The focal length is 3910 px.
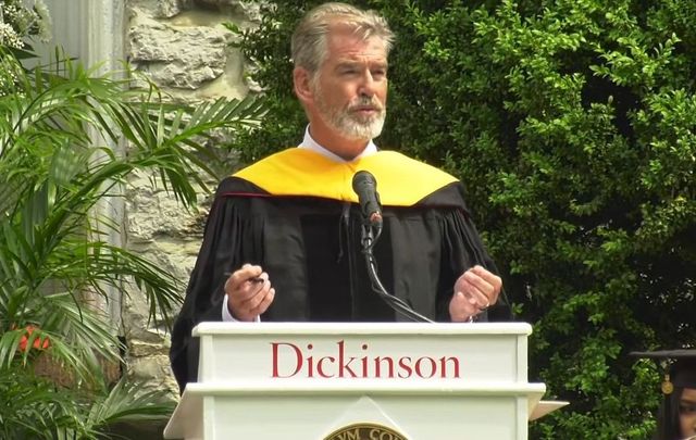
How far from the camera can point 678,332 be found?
42.5 feet

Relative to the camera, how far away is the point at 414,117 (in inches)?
515

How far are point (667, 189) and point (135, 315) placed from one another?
13.0 feet

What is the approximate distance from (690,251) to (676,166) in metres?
0.71

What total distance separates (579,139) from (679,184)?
367 mm

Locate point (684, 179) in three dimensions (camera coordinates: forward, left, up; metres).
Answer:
(11.96, -1.03, 0.12)

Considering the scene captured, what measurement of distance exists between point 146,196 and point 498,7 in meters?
3.22

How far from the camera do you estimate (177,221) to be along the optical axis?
15.5 meters

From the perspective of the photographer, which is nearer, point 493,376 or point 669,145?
point 493,376

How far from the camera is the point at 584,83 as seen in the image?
12398 millimetres

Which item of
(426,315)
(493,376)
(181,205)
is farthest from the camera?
(181,205)

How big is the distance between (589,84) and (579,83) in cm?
50

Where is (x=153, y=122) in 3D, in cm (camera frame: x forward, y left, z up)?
(1387, 69, 35)

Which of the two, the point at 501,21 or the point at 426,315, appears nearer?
the point at 426,315

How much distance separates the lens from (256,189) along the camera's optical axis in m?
10.1

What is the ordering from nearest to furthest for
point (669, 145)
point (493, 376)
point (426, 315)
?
point (493, 376), point (426, 315), point (669, 145)

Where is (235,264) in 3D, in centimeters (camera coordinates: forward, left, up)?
(986, 28, -11)

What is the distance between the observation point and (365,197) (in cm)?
905

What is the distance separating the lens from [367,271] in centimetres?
974

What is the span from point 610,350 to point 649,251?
336 mm

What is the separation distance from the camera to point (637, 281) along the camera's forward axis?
1270cm

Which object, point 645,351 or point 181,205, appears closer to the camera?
point 645,351

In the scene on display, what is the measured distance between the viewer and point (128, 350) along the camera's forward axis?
15.5 metres
